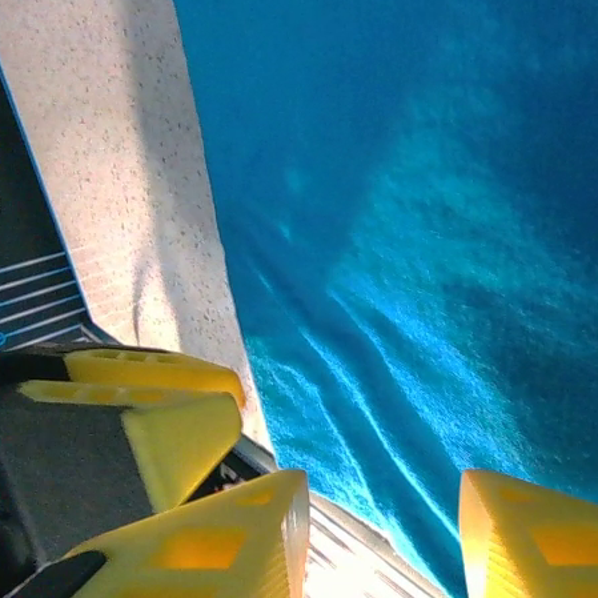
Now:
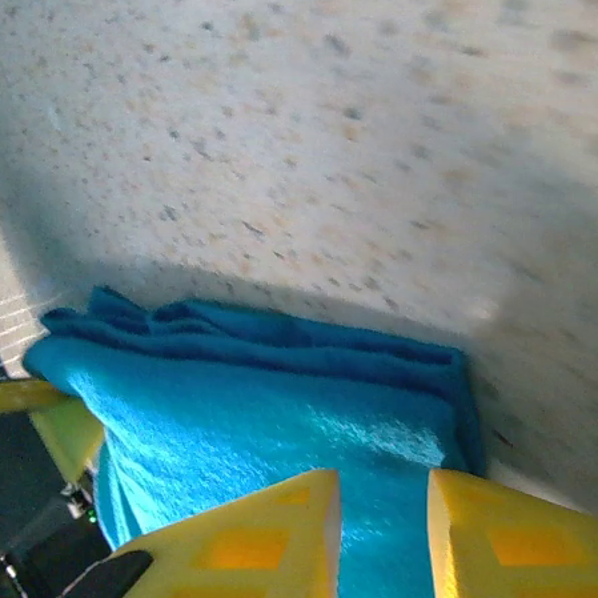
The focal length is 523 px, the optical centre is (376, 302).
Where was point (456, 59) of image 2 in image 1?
out of view
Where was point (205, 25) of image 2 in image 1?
out of view
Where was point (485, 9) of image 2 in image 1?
out of view
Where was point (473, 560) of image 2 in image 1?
on the gripper
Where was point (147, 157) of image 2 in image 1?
out of view
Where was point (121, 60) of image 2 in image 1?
out of view
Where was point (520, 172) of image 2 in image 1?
out of view
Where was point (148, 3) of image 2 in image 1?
out of view
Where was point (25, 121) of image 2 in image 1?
out of view
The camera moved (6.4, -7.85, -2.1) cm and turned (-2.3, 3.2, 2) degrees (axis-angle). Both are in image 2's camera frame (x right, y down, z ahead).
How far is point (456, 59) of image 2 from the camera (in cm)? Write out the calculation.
In image 1: out of view, so can't triangulate
Depth by eye ≈ 7.1 cm
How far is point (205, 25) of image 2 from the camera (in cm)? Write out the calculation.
In image 1: out of view, so can't triangulate
Depth by eye ≈ 10.4 cm
